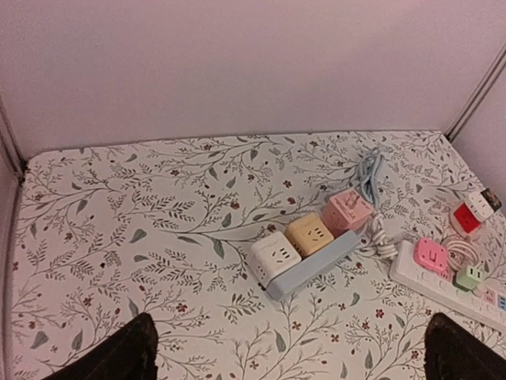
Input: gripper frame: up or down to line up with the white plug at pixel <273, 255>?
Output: Down
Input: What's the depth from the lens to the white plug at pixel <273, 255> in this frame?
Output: 43 centimetres
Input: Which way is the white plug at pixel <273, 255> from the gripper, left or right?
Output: Left
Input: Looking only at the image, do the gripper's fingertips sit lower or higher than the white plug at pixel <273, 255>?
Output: Lower
